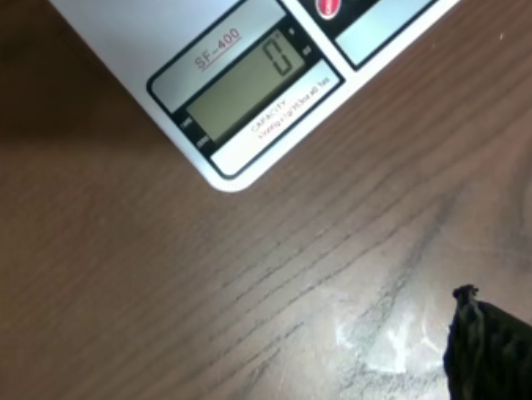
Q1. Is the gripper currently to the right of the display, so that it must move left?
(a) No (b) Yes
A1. a

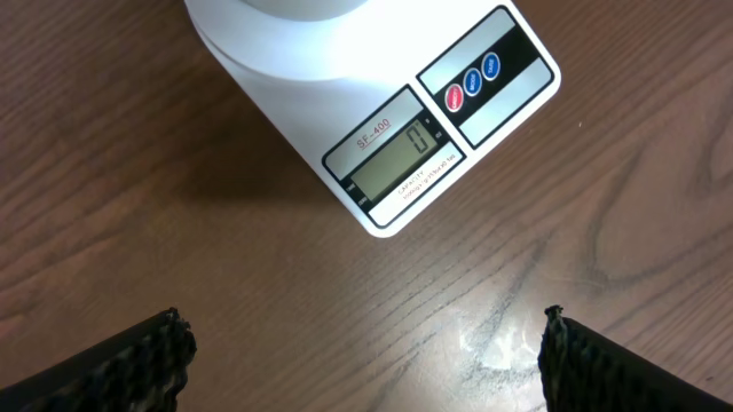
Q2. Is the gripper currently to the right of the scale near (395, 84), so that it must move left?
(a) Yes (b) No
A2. b

